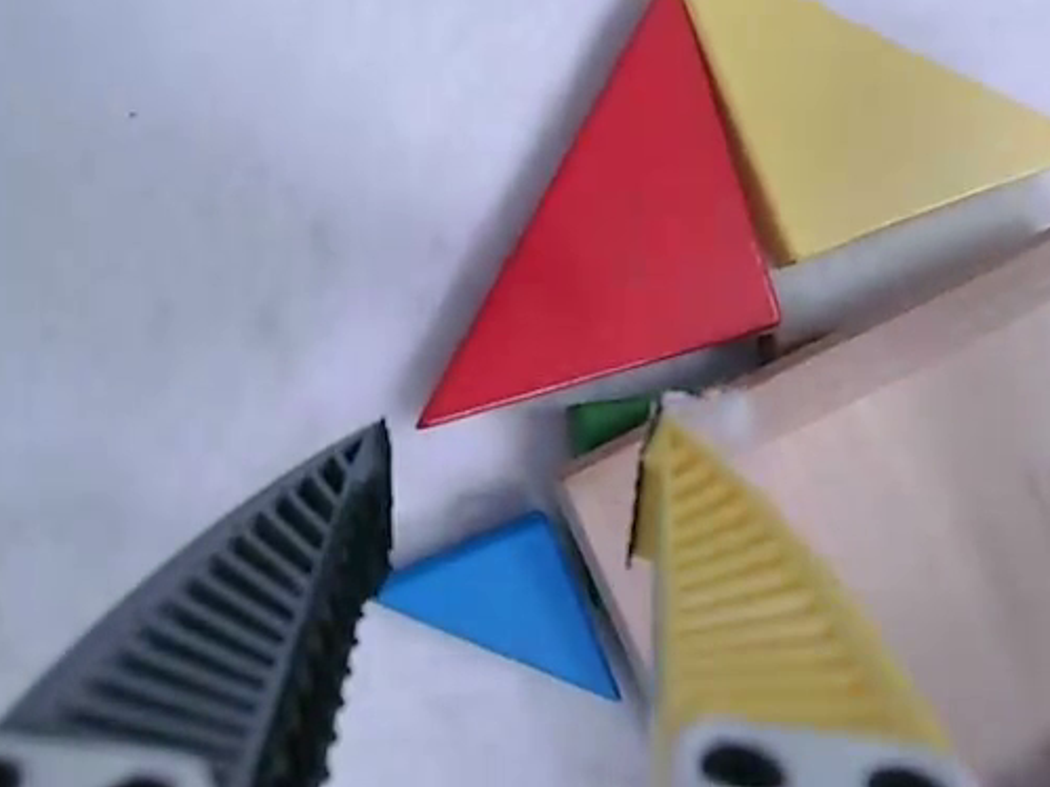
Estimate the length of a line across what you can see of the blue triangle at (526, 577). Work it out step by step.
Real span ≈ 2.3 cm
Edges: (496, 652), (550, 520)
Apparent span = √((550 - 496)² + (652 - 520)²) = 143 px
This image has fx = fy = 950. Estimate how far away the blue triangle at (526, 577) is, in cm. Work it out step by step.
Distance = focal length × real span / apparent span = 950 × 2.3 / 143 = 15.3 cm
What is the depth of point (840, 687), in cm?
8.3
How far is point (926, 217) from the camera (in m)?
0.185
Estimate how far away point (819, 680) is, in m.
0.084
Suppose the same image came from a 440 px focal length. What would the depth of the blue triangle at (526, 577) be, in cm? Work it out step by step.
Distance = focal length × real span / apparent span = 440 × 2.3 / 143 = 7.1 cm
